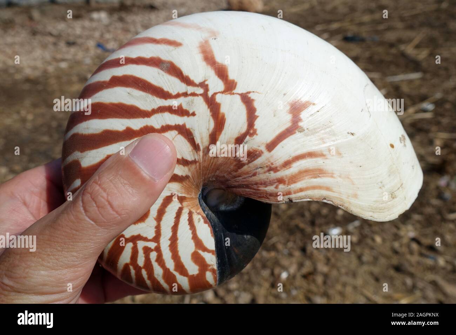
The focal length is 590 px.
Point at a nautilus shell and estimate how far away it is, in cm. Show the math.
Location: (248, 112)
Endpoints: (62, 162), (399, 123)
Size in the image = sqrt((399 - 62)^2 + (162 - 123)^2) = 339 px
Actual size: about 14.2 cm
Depth = focal length * actual size / size in the image = 590 * 14.2 / 339 = 24.7 cm
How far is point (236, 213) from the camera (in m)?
0.266
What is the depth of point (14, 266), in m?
0.244
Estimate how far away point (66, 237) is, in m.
0.241
